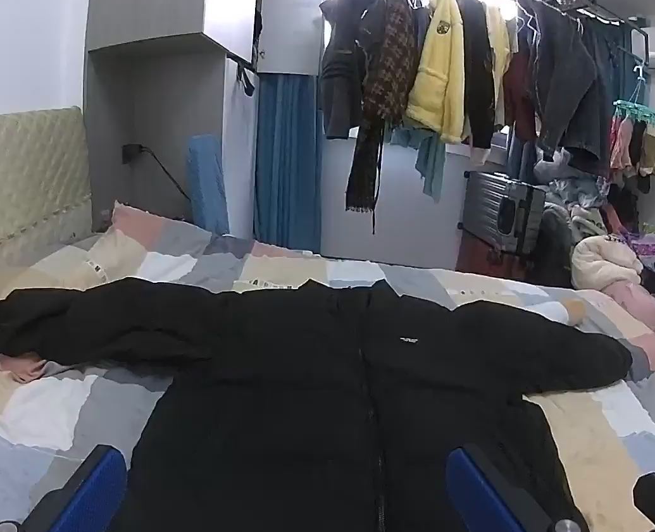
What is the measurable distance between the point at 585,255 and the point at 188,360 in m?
2.048

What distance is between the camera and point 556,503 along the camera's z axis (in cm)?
33.6

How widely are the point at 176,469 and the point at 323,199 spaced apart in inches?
89.93

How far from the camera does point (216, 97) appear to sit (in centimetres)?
150.8

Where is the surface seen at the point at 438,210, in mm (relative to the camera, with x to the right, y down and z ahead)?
(756, -391, 2584)

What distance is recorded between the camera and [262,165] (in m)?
2.334

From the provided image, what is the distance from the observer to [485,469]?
89 mm

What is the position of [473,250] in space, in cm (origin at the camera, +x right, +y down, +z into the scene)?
(94.4, -12.7, 241.5)

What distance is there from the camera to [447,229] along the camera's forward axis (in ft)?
8.619

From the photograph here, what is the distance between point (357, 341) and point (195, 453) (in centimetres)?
37.4

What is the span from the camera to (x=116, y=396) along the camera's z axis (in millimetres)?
507

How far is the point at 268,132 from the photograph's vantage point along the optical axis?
7.412 ft

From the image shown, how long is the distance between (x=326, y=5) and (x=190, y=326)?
1946 mm

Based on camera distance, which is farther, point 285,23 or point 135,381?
point 285,23

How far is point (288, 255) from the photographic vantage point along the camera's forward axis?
1.180 meters

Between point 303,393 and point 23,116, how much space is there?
3.585 feet

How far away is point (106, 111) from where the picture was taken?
1311mm

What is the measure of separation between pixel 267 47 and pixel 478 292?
6.106ft

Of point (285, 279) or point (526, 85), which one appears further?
point (526, 85)

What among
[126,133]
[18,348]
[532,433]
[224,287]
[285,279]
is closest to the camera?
[532,433]

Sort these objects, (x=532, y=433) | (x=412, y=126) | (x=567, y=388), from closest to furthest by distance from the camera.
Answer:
1. (x=532, y=433)
2. (x=567, y=388)
3. (x=412, y=126)

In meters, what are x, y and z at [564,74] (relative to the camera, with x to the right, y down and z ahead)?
(1.079, -0.912, 1.374)

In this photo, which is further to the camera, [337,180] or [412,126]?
[337,180]
